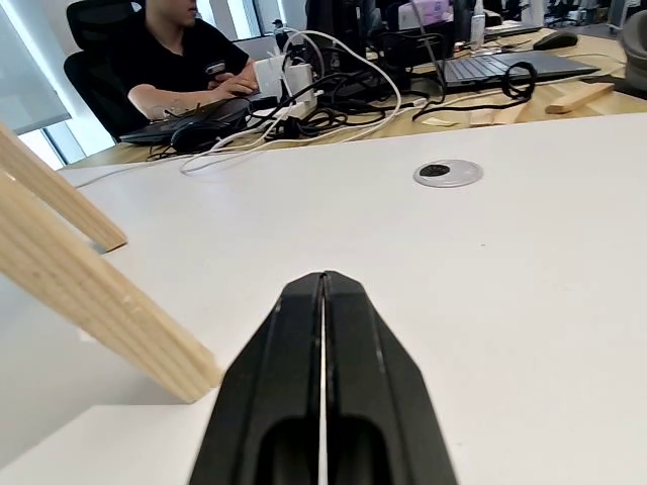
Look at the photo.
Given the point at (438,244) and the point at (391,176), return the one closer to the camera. point at (438,244)
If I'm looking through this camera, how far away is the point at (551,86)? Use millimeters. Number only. 484
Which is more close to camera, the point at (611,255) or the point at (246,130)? point at (611,255)
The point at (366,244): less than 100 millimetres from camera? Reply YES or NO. NO
